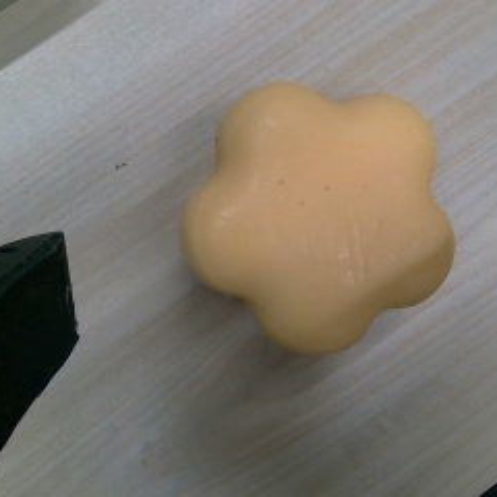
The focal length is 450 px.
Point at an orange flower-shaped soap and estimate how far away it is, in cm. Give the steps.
Position in the image: (319, 239)
Edge pixels: (189, 204), (452, 238)
Apparent size = sqrt((452 - 189)^2 + (238 - 204)^2) = 265 px
Physical size: about 6.1 cm
Depth = focal length * physical size / apparent size = 450 * 6.1 / 265 = 10.4 cm
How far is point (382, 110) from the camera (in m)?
0.102
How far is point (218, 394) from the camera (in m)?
0.133
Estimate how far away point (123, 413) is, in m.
0.130
